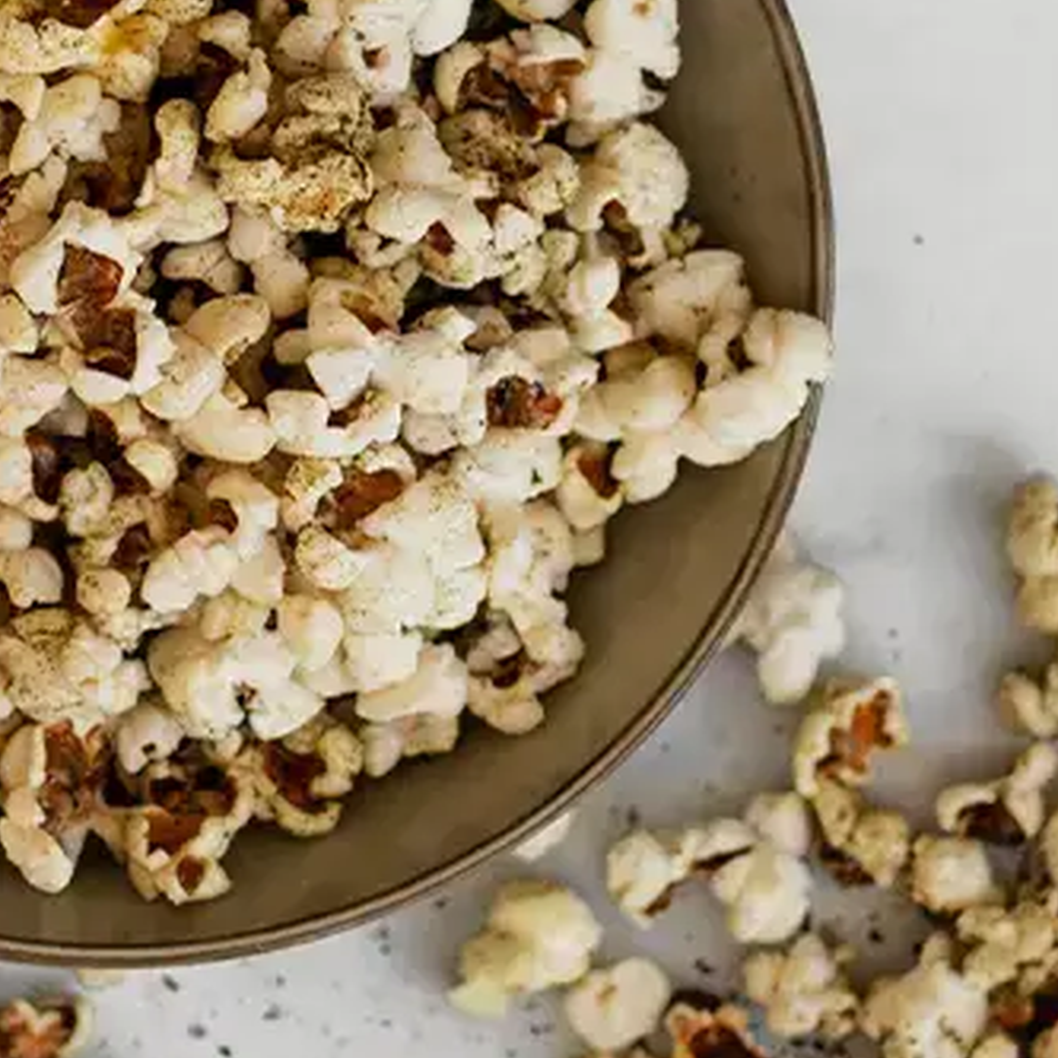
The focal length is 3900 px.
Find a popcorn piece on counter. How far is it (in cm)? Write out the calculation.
Pixel: (792, 624)
Edge pixels: (786, 700), (789, 538)
Apparent size = sqrt((789 - 786)**2 + (700 - 538)**2) = 162 px
True size ~ 2.2 cm
Distance = focal length * true size / apparent size = 3900 * 2.2 / 162 = 53.0 cm
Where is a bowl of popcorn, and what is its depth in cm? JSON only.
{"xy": [100, 249], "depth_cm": 45.9}
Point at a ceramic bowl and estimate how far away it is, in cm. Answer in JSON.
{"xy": [617, 598], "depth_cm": 50.2}
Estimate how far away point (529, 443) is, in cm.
47.8
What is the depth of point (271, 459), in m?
0.475
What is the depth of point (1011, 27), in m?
0.532
